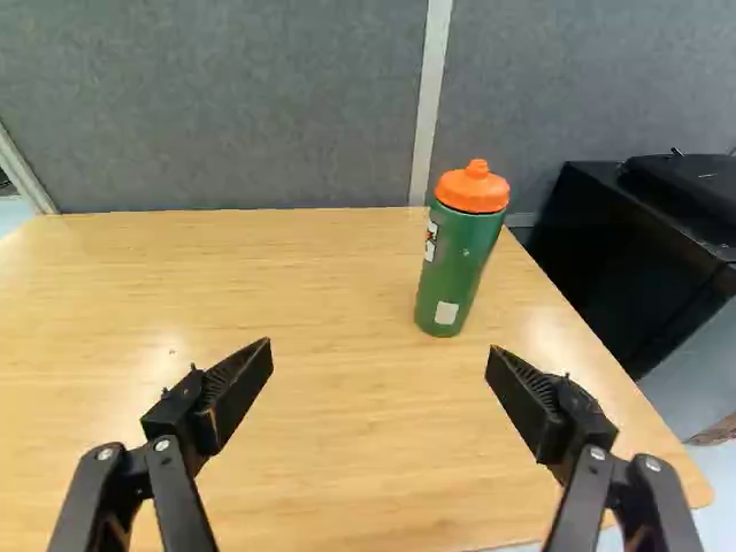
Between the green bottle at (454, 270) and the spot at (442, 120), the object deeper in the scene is the spot at (442, 120).
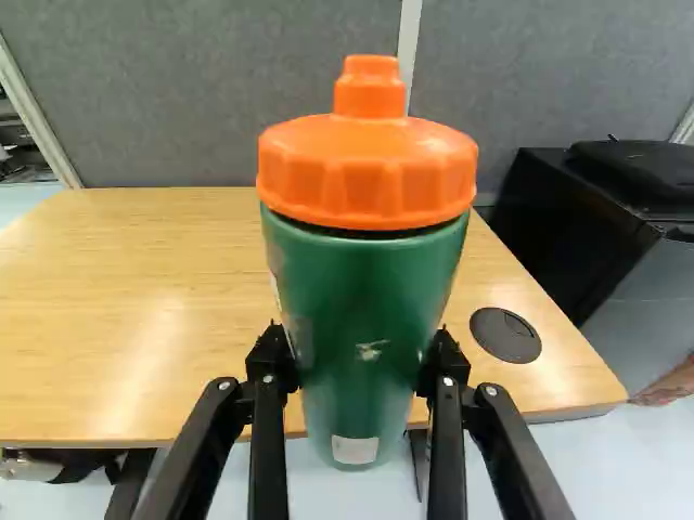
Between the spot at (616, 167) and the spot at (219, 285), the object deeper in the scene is the spot at (616, 167).
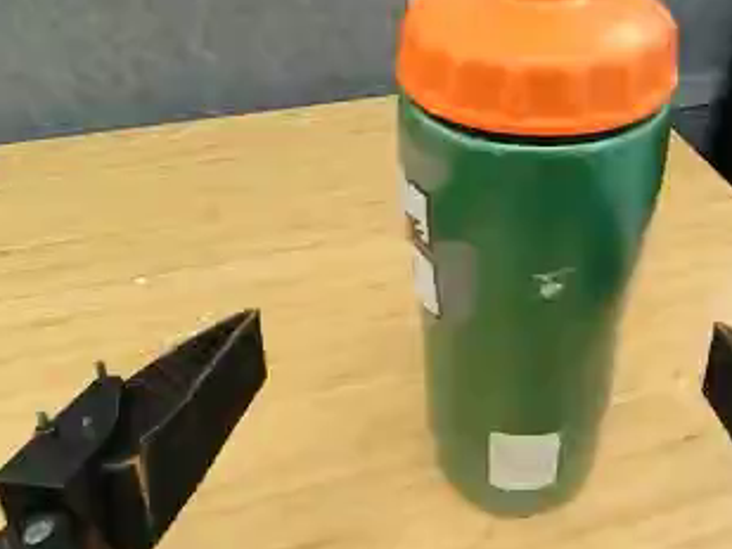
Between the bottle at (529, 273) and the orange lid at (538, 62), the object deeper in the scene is the bottle.
